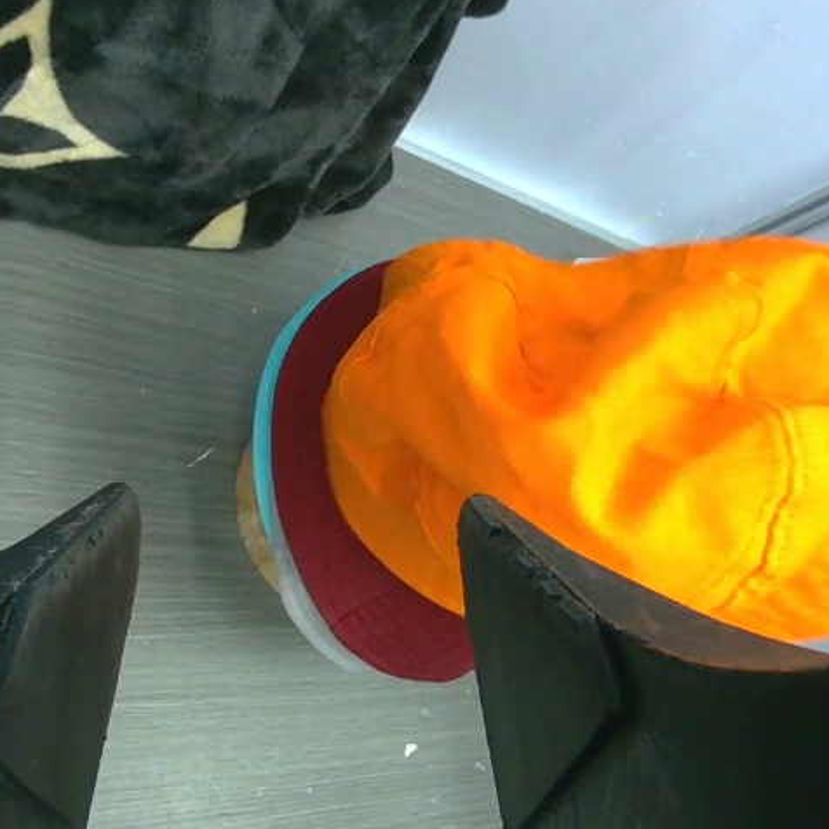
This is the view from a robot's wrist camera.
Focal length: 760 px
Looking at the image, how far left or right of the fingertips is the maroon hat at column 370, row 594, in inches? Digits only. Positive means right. +1.3
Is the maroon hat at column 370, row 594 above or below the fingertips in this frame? Below
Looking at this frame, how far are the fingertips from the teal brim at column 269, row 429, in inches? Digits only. 9.2
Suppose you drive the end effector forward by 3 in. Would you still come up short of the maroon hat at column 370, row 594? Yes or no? Yes
